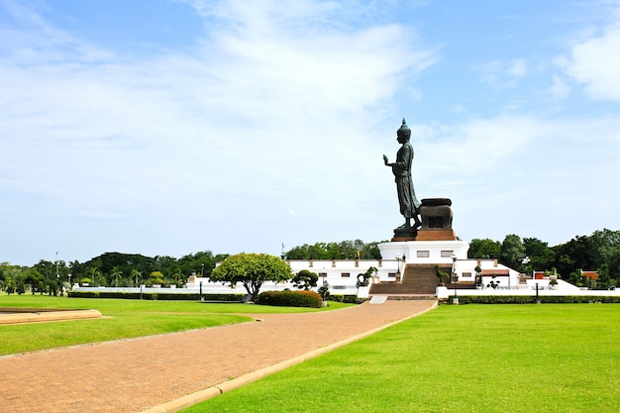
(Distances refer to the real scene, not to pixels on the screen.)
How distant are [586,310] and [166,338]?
72.2 feet

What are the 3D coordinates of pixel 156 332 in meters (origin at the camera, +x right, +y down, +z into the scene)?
(-4.57, 3.76, 19.52)

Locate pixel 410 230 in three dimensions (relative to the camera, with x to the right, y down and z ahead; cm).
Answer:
(1036, 245, 6738)

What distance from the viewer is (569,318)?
81.3ft

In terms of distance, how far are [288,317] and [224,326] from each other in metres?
6.14

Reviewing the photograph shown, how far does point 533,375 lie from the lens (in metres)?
10.0

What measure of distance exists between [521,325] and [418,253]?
43506 mm

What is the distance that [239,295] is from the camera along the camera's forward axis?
45.7m

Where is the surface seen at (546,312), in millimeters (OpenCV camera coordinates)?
(10819, 4854, 29938)

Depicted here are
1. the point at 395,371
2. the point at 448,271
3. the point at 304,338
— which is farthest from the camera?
the point at 448,271

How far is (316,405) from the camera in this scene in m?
8.12

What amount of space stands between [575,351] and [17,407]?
10.3 meters

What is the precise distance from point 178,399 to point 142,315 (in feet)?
54.7

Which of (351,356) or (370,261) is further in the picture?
(370,261)

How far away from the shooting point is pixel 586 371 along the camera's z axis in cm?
1028

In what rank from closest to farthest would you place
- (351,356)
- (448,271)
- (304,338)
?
(351,356) < (304,338) < (448,271)

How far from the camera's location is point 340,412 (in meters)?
7.74

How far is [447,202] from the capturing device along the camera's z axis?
66.7 metres

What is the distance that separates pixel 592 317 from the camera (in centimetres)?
2522

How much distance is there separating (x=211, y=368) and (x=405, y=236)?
186 ft

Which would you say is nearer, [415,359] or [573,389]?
[573,389]

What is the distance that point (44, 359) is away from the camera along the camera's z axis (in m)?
13.3
